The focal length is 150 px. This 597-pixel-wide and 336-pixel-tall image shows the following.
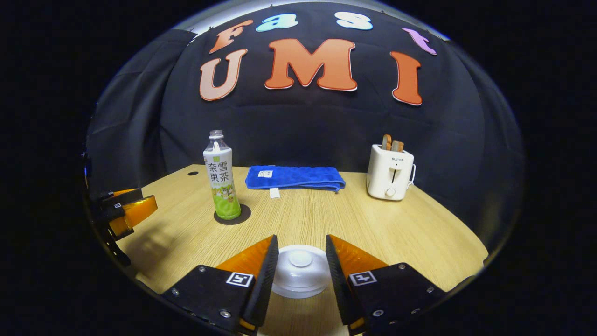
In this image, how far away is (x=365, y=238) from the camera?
0.892ft

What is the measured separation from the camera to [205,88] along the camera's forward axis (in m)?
0.532

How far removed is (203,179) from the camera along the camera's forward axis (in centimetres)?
54.9

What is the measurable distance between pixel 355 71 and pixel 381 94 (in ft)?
0.544

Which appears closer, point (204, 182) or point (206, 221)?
point (206, 221)

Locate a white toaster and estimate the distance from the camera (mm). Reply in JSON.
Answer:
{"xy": [390, 171], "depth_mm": 407}

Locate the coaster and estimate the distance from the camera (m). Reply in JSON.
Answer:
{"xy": [244, 215], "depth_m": 0.342}

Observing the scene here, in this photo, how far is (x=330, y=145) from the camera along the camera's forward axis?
0.640 m

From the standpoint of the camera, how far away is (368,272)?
0.208 ft

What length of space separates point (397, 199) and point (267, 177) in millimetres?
474

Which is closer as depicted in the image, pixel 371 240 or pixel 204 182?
pixel 371 240

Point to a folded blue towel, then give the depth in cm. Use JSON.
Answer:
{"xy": [295, 178], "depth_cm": 55.5}

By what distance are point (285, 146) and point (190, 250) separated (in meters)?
0.572

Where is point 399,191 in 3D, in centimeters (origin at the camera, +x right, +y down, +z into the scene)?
(33.0, 7.2, 40.8)

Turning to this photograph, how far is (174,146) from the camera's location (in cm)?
66.8

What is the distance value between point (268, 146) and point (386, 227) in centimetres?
58.1

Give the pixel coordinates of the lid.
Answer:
[300, 269]

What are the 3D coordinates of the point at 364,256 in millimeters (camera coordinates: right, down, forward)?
(52, 75, 92)

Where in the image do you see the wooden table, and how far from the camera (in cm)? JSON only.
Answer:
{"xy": [382, 228], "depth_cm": 29.7}

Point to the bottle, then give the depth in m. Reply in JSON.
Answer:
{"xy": [221, 178], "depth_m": 0.262}

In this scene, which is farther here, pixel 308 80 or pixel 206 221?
pixel 308 80

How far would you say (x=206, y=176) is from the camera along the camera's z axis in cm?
58.8

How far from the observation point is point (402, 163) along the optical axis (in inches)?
14.96
